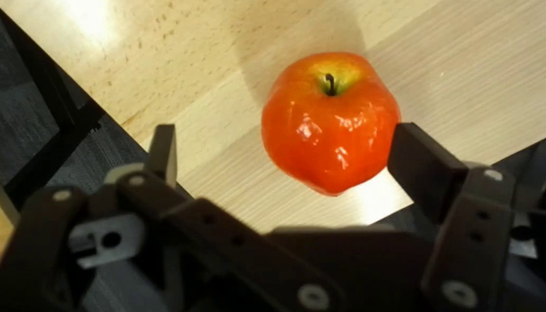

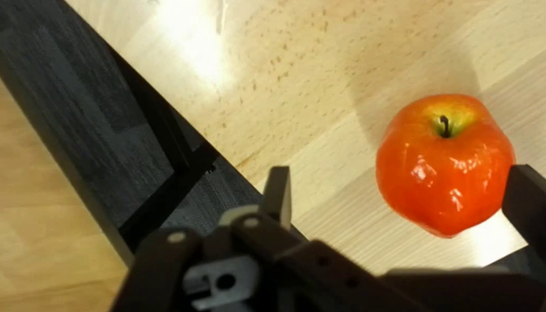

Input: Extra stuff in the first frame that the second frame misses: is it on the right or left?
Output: right
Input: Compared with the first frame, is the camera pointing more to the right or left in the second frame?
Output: left
